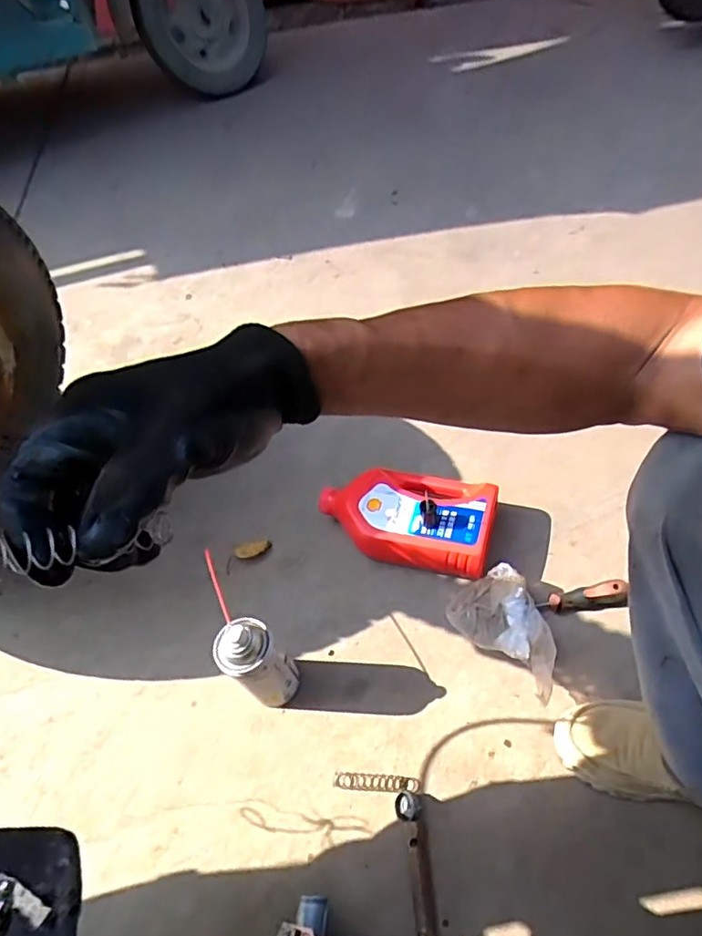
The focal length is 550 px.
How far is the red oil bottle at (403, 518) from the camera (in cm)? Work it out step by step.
Endpoints: (318, 504), (492, 534)
Physical span ≈ 25.9 cm
Span in pixels = √((492 − 318)² + (534 − 504)²) = 177 px
Depth = focal length × physical span ÷ span in pixels = 550 × 25.9 ÷ 177 = 80.5 cm
